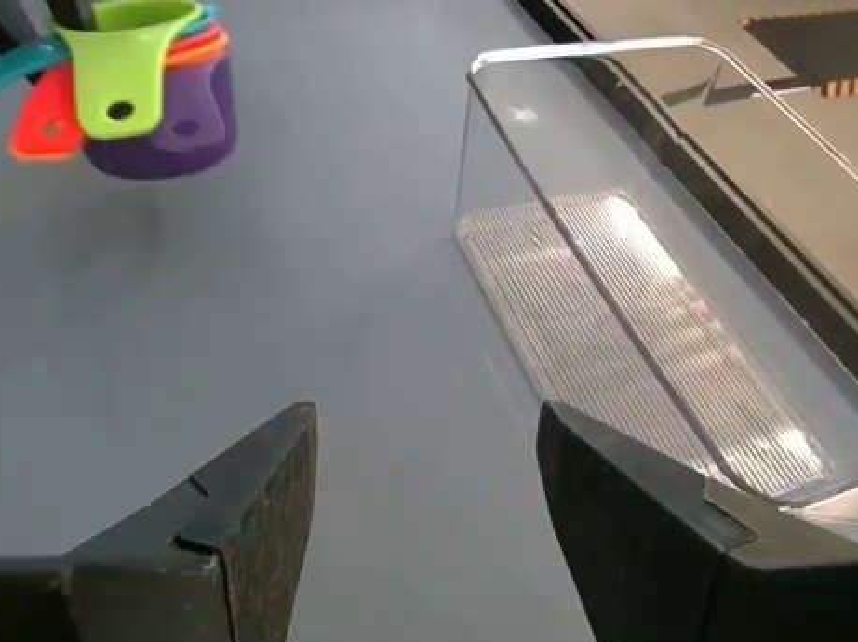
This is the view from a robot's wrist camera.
Measured against the claw, the teal handle at (40, 54) lies left.
For the arm to point straight at the teal handle at (40, 54), its up/down shift in the gripper's own frame is 3 in up.
The teal handle at (40, 54) appears at a camera distance of 10 in.
